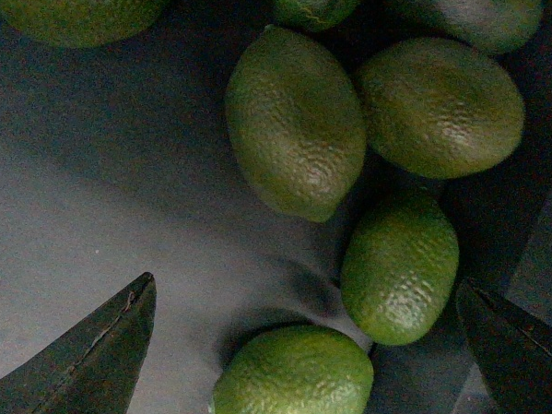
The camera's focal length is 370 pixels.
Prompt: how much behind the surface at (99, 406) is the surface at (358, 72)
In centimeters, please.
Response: 10.3 centimeters.

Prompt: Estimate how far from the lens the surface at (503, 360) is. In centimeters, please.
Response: 8.2 centimeters.

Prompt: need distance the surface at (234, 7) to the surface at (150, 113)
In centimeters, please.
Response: 6.9 centimeters.

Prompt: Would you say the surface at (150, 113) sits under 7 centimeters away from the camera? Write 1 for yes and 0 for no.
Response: 0

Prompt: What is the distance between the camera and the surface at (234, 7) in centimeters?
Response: 18.6 centimeters.

